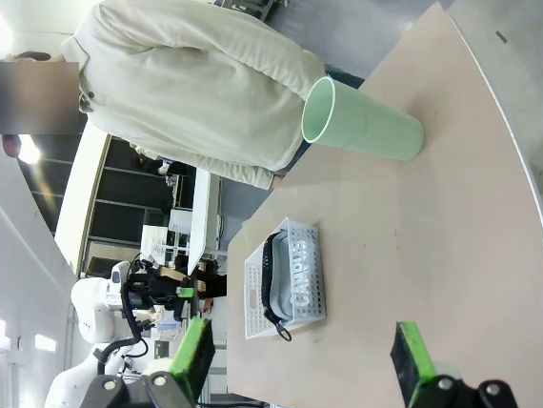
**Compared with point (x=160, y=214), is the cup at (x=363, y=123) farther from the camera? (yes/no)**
No.

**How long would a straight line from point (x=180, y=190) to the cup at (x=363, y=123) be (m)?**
Around 4.752 m.

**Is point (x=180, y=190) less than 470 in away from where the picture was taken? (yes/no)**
Yes.

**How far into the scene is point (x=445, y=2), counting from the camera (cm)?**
Around 123.7 cm.

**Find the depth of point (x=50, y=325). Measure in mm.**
Around 4010 mm.

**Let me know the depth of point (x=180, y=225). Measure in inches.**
Around 177.9 in.

